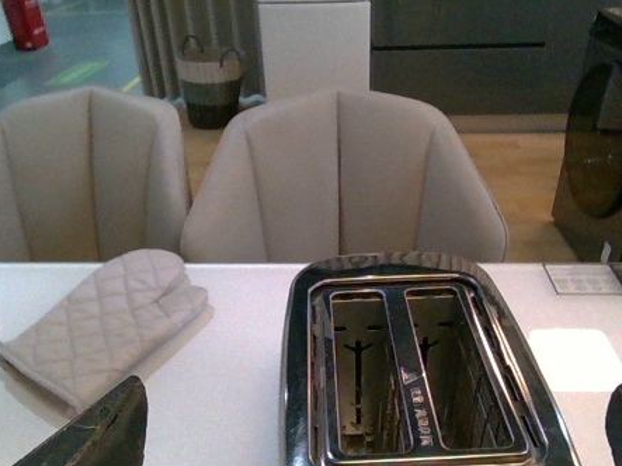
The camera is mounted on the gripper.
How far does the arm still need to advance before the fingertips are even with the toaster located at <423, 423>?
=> Close to 14.6 cm.
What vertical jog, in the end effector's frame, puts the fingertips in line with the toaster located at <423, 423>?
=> Go 15.2 cm down.
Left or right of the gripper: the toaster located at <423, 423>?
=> Hmm, right.
